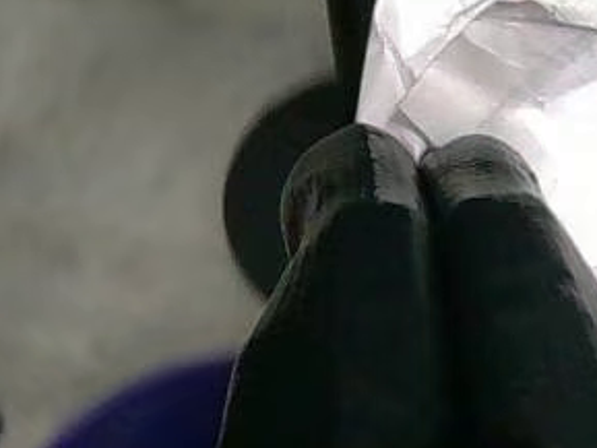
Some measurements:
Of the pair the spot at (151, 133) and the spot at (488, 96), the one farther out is the spot at (151, 133).
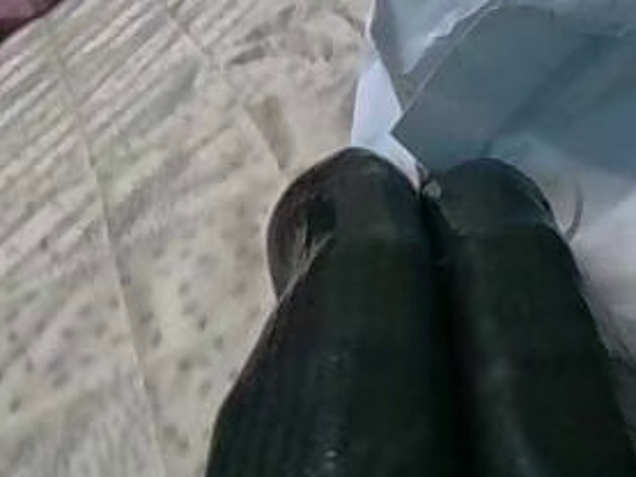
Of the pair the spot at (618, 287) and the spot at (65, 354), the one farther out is the spot at (65, 354).
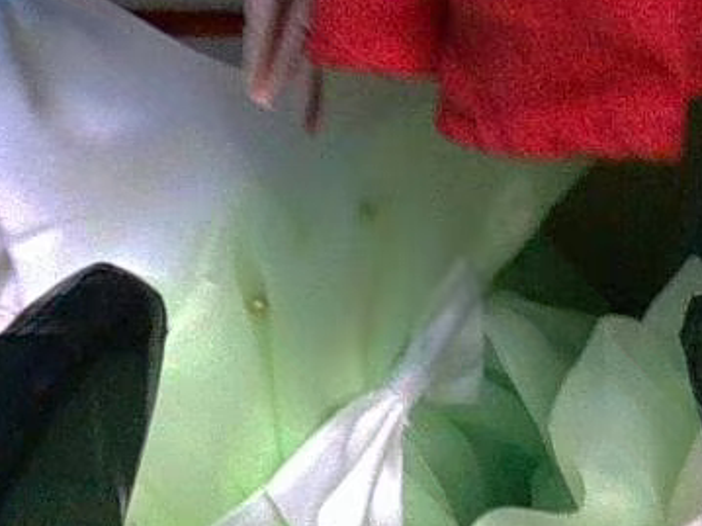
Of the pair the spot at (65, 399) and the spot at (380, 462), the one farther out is the spot at (380, 462).
